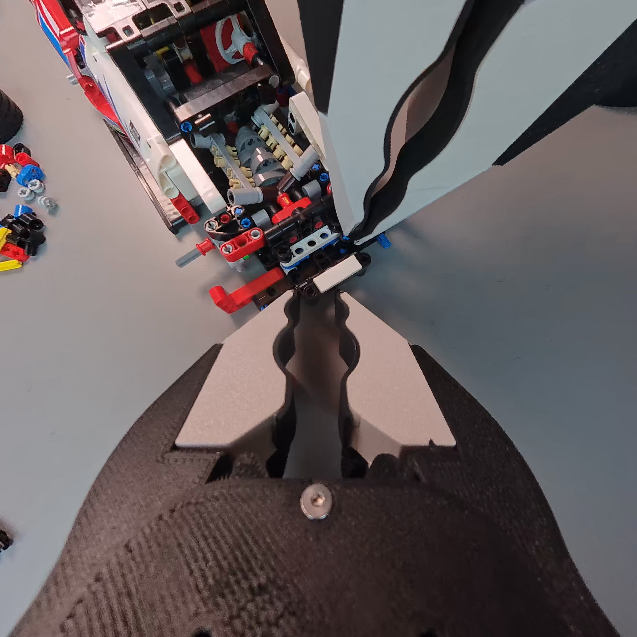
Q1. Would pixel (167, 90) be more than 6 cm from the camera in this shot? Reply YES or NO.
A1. YES.

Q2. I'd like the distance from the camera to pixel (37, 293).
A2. About 15.9 cm.

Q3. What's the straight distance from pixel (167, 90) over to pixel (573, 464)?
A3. About 27.5 cm.

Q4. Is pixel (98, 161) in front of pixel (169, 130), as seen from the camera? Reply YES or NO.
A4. NO.

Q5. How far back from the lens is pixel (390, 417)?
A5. About 7.0 cm.

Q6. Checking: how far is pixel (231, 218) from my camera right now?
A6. About 13.7 cm.

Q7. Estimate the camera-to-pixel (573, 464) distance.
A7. About 13.5 cm.

